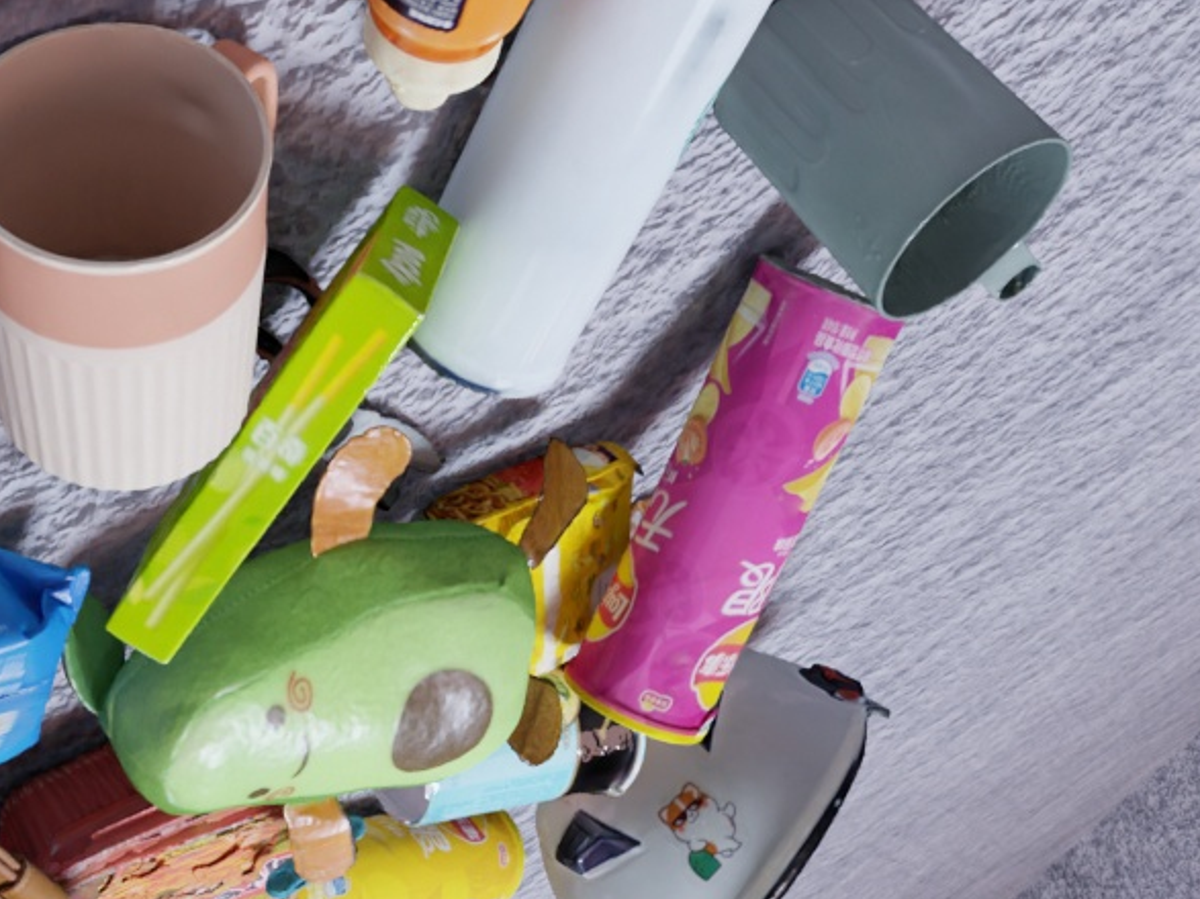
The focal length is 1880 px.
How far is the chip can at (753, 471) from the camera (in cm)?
83.6
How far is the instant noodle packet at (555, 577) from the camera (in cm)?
87.7
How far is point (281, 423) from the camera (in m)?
0.598
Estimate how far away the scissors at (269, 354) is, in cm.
70.0
